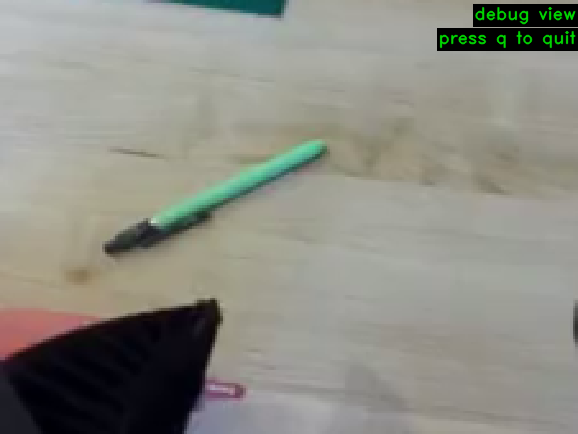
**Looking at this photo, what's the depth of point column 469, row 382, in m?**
roughly 0.429 meters

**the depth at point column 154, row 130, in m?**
roughly 0.531 meters

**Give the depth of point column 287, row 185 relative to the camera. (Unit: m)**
roughly 0.499 meters

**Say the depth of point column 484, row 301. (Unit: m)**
roughly 0.446 meters

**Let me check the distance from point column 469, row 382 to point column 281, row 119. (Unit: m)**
roughly 0.205 meters

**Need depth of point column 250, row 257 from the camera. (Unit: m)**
roughly 0.483 meters

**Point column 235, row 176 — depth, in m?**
roughly 0.507 meters

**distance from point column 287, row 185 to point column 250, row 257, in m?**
roughly 0.052 meters

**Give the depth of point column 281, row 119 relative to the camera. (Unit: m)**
roughly 0.519 meters

